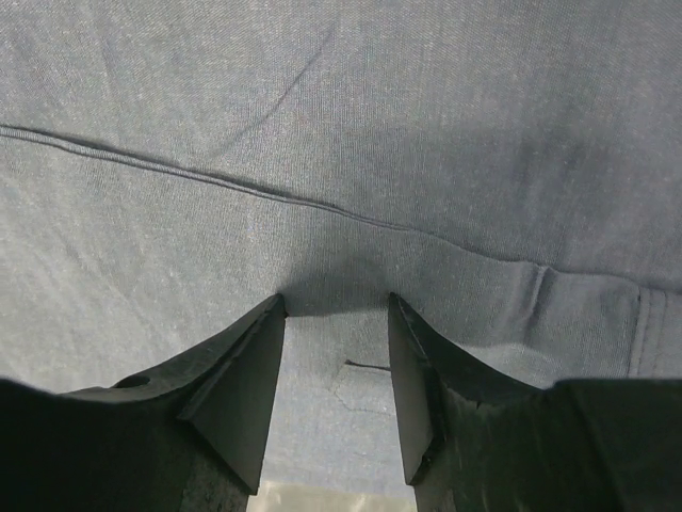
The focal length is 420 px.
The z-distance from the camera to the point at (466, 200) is 12.3 cm.
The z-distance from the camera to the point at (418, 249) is 13.4 cm.
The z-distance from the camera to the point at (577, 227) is 12.3 cm.
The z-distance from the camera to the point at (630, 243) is 12.2 cm.
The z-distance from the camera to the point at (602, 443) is 3.0 cm.
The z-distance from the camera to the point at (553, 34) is 9.7 cm.
